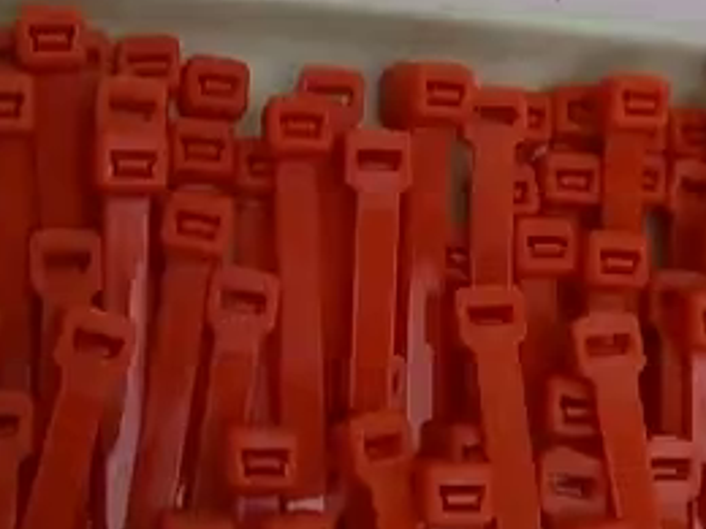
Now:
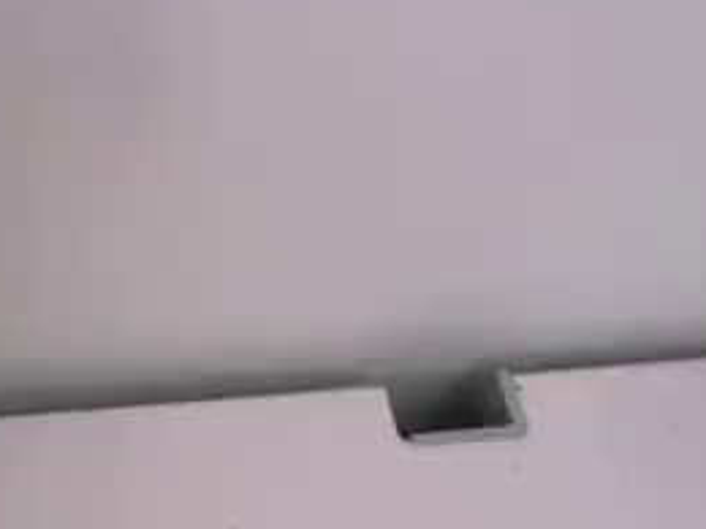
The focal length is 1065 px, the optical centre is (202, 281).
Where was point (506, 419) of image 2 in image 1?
out of view
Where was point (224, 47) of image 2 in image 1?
out of view
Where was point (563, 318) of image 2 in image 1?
out of view
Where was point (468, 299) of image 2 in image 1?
out of view
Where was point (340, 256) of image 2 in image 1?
out of view
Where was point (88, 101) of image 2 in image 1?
out of view
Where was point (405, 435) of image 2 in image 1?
out of view
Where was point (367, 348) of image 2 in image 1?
out of view
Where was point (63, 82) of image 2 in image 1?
out of view
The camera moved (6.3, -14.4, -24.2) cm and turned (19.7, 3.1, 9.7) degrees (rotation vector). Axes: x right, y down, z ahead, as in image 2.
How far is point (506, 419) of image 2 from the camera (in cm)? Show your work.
Same point in image 1: out of view, so can't triangulate
Depth by eye ≈ 51.0 cm
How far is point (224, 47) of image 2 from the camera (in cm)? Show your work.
Same point in image 1: out of view, so can't triangulate
Depth by eye ≈ 33.0 cm
